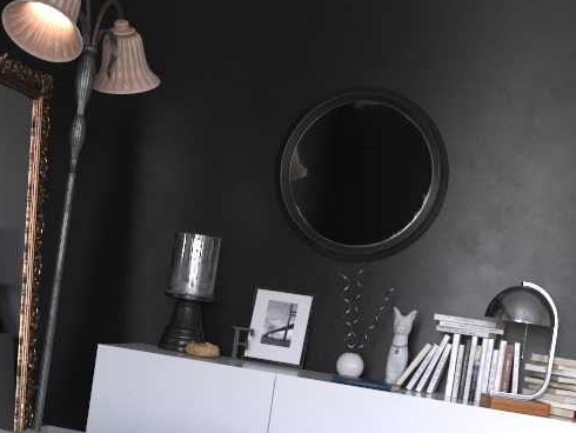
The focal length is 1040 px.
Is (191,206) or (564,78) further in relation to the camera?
(191,206)

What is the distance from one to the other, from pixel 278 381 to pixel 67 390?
156 centimetres

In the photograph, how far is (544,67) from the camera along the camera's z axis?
5.40m

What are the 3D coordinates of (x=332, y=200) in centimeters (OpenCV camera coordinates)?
(23, -8, 556)

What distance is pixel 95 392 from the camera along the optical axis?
5.11 m

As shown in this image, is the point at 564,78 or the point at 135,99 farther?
the point at 135,99

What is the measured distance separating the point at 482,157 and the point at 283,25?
1.30m

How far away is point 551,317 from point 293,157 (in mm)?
1693

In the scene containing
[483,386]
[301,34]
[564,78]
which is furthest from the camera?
[301,34]

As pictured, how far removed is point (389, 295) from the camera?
5462 mm

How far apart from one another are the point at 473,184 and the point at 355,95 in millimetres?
771

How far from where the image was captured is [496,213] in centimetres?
538

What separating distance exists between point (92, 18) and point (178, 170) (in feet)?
3.16

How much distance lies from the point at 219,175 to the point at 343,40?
0.98 m

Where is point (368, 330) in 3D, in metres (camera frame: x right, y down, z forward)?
(0.40, 0.57, 5.19)

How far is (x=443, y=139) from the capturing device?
549 cm

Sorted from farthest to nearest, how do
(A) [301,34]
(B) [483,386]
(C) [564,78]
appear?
(A) [301,34] → (C) [564,78] → (B) [483,386]

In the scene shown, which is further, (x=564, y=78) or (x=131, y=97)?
(x=131, y=97)

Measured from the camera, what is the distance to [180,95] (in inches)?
231

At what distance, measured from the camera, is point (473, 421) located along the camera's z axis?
465cm

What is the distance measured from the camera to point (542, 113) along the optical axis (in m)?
5.37

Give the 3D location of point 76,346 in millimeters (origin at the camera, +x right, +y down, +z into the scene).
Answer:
(-1200, 737, 5864)

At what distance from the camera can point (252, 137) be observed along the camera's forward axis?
5739 millimetres
